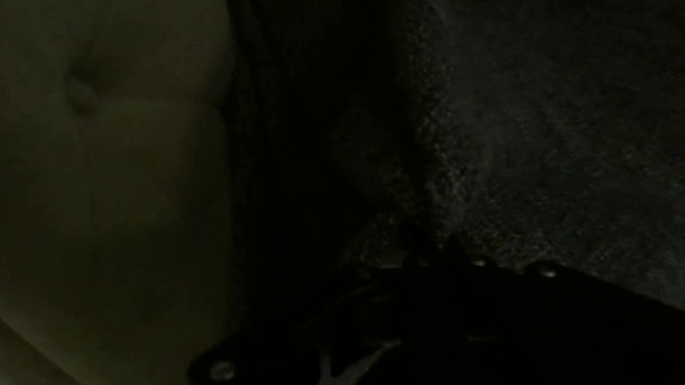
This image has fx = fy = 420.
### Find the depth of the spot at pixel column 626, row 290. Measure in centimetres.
About 11.0 centimetres

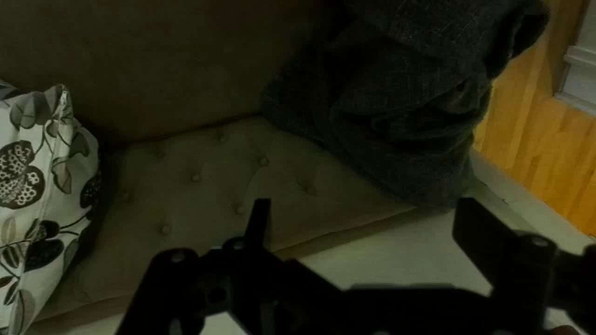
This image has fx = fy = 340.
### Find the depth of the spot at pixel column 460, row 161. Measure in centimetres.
About 68.6 centimetres

